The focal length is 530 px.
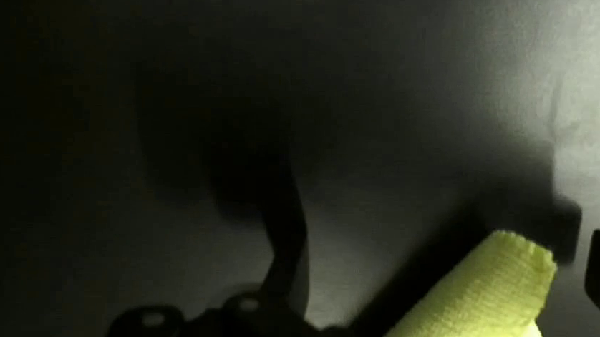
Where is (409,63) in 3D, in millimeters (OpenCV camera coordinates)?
(30, -29, 142)

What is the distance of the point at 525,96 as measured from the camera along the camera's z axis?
146 millimetres

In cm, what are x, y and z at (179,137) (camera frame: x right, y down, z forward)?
(-3.3, -0.8, 14.8)

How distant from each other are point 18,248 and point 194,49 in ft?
0.255

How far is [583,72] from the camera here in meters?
0.144

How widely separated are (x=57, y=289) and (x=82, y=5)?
83 millimetres

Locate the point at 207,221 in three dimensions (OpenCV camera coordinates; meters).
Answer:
(-0.027, 0.016, 0.157)

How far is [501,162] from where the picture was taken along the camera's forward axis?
153 millimetres

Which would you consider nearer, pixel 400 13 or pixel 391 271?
pixel 400 13

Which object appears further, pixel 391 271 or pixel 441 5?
pixel 391 271

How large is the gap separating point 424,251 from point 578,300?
0.195 feet

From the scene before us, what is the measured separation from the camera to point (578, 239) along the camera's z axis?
0.533ft

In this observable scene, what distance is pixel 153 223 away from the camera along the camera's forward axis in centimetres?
15.7

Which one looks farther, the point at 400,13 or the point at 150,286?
the point at 150,286

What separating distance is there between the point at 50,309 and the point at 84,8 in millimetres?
90

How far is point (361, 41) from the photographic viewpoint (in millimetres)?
140

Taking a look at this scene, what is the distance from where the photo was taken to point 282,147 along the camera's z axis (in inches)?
5.89

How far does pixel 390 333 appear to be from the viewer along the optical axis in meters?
0.161

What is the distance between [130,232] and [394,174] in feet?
0.258

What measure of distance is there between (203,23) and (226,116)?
2.5cm

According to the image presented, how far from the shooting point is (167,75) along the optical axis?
0.467 ft
